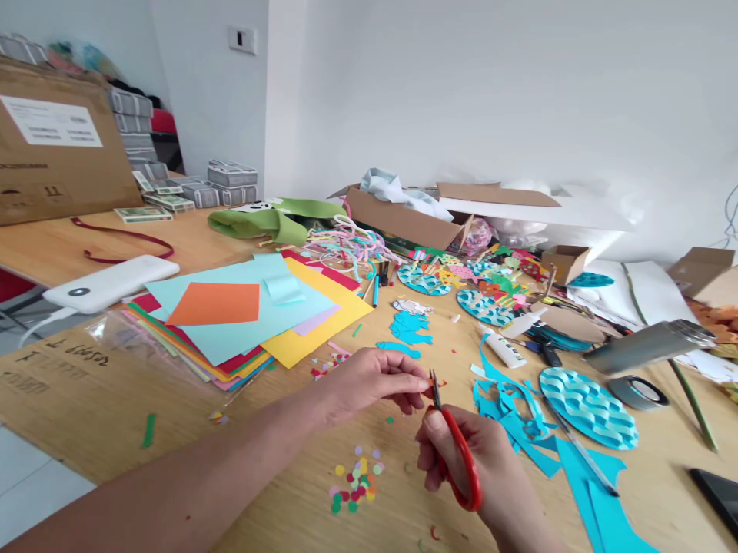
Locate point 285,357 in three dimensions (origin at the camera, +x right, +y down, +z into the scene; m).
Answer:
(-0.116, 0.148, 0.330)

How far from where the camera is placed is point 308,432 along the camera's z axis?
20.8cm

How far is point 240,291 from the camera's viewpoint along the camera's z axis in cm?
41.0

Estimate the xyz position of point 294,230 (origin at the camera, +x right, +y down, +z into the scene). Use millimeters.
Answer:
(-141, -115, 447)

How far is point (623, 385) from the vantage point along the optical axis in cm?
44.8

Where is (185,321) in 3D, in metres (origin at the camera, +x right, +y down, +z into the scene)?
(-0.262, 0.086, 0.337)

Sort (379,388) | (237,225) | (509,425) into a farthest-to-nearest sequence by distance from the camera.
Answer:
(237,225) > (509,425) > (379,388)

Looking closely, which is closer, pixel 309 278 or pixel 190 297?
pixel 190 297

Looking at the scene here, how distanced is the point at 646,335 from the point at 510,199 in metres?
0.542

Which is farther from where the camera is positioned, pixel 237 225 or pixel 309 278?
pixel 237 225

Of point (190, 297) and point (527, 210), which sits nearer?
point (190, 297)

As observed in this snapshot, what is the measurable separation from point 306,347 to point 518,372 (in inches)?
14.72

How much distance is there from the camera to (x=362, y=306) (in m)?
0.462

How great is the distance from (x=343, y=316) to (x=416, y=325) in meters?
0.146

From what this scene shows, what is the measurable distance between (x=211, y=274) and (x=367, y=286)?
11.80 inches

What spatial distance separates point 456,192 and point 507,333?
22.08 inches

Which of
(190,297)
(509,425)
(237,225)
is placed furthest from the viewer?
(237,225)

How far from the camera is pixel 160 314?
1.105 ft

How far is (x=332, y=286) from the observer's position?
1.563 ft

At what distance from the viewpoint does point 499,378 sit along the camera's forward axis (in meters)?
0.409

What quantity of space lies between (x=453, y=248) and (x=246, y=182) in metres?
0.695

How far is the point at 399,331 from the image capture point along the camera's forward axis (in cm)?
44.2

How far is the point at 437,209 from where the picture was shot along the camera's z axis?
630 millimetres
